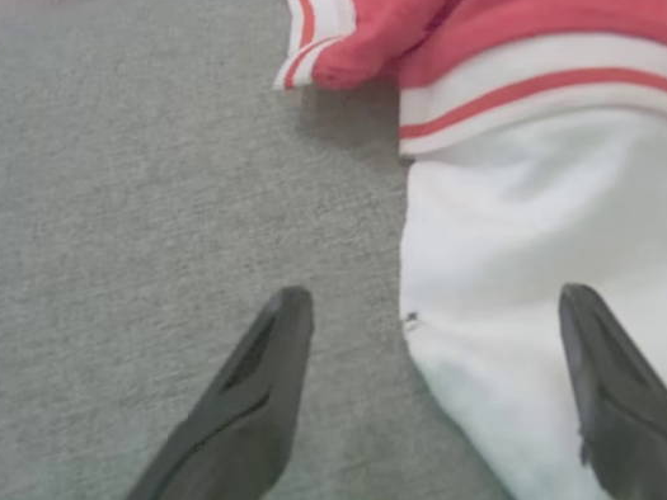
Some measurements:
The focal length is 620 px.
line length the surface at (470, 382) to the surface at (663, 165) = 6.1 cm
line length the surface at (303, 463) to the surface at (525, 89) = 8.9 cm
far object the surface at (343, 20) vs the surface at (592, 394) = The surface at (343, 20)
the surface at (112, 353) depth = 13.7 cm
distance from camera to the surface at (663, 165) = 12.1 cm
camera-to-surface at (303, 463) distance = 11.4 cm
Distance (the surface at (112, 353), the surface at (592, 394)) = 9.8 cm
